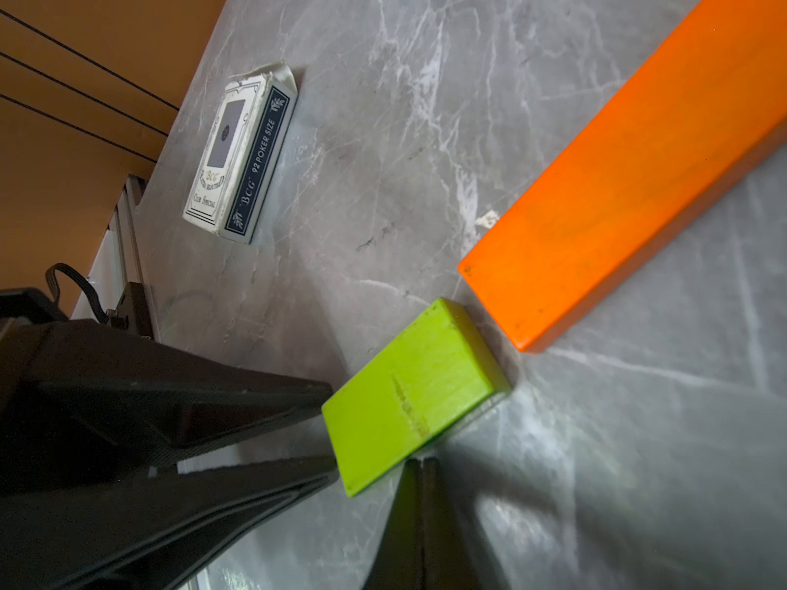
Edge to edge, the lime green block spans 0.028 m.
The distance from the camera to the lime green block is 0.090 m.
